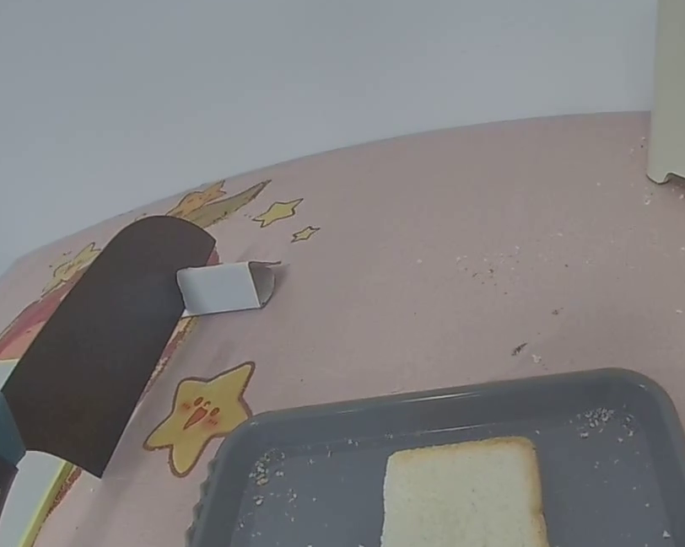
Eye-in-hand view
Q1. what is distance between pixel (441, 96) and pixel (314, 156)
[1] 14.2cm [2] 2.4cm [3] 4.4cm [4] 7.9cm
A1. [1] 14.2cm

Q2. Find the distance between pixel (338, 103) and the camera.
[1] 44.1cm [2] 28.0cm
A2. [1] 44.1cm

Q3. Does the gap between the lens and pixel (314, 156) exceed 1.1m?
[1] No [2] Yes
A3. [1] No

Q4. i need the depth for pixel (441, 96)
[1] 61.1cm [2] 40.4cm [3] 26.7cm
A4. [2] 40.4cm

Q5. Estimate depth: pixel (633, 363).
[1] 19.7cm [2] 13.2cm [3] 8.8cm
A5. [2] 13.2cm

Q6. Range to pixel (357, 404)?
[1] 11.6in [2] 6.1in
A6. [2] 6.1in

